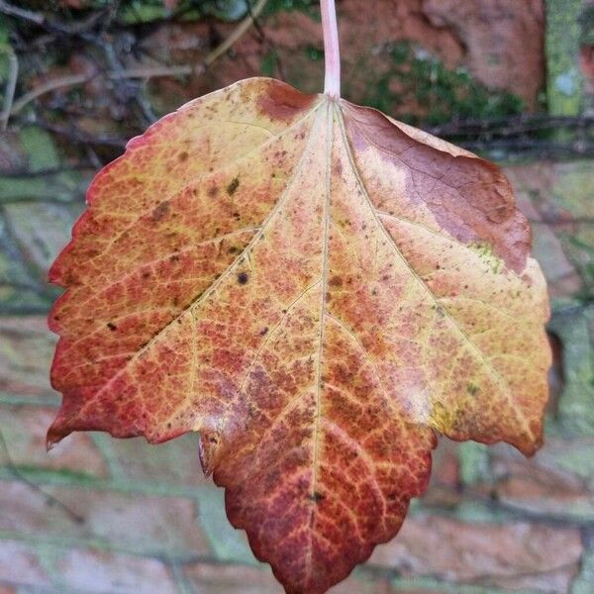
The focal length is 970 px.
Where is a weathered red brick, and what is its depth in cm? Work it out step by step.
Location: (484, 552)
Opposite edges: (379, 546), (579, 558)
Apparent size = sqrt((579 - 379)^2 + (558 - 546)^2) = 200 px
Actual size ≈ 9.0 cm
Distance from the camera = focal length * actual size / apparent size = 970 * 9.0 / 200 = 43.6 cm
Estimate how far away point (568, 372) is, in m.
0.40
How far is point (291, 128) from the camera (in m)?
0.28
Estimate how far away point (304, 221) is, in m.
0.29
